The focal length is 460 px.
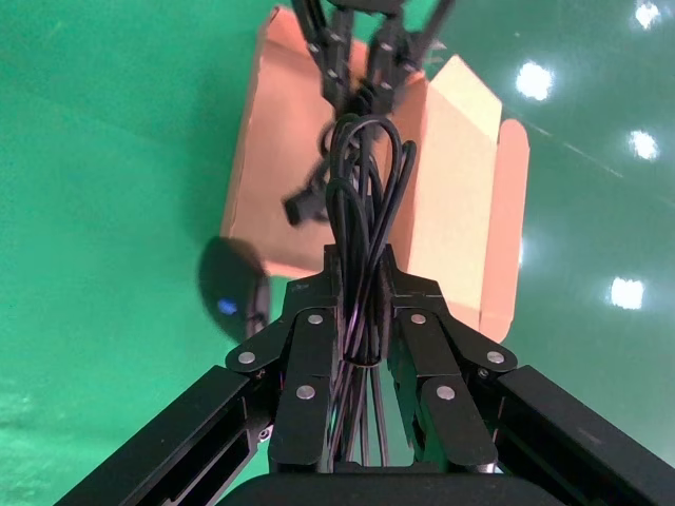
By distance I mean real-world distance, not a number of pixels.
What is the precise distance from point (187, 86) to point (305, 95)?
0.12m

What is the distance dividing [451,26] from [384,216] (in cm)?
52.9

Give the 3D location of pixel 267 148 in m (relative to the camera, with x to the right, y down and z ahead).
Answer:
(-0.069, -0.103, 0.452)

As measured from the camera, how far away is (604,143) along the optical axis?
72.8 cm

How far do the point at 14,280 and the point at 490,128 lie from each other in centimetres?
54.7

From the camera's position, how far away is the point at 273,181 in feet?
1.49

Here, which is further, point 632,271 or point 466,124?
point 632,271

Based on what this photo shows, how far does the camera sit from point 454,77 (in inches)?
20.75

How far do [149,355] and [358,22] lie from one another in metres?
0.41

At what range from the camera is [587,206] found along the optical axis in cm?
69.9

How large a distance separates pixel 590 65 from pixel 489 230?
352 mm

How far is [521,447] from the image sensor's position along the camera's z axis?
0.303 ft

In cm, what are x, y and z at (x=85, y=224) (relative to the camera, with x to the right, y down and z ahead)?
(-20.6, -2.4, 37.3)

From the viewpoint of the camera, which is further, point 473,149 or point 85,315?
point 473,149

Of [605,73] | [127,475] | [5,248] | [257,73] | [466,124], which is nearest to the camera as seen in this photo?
[127,475]

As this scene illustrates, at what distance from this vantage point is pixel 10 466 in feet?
1.12

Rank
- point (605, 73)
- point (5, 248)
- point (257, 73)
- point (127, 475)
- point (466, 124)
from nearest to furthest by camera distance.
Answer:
point (127, 475) < point (5, 248) < point (257, 73) < point (466, 124) < point (605, 73)

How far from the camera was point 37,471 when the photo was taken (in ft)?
1.15

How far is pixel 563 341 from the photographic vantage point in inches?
25.83

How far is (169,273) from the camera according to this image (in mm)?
402

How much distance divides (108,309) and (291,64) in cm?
29.4

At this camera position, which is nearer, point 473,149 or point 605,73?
point 473,149

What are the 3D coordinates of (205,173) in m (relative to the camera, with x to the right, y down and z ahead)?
(-0.122, -0.073, 0.424)
